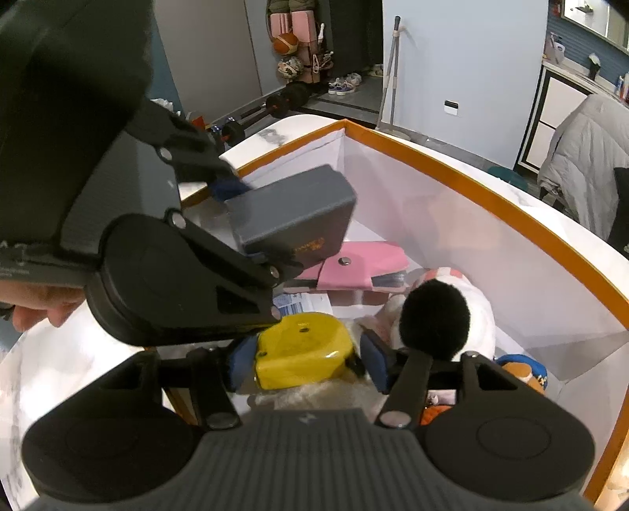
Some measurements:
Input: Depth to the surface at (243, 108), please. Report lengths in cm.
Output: Somewhere near 213.6 centimetres.
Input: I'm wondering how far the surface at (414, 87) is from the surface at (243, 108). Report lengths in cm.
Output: I get 138.4 centimetres.
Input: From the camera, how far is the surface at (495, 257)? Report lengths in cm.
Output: About 17.8 centimetres.
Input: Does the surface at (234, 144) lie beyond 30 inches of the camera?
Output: yes
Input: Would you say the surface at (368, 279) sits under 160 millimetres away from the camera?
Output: no
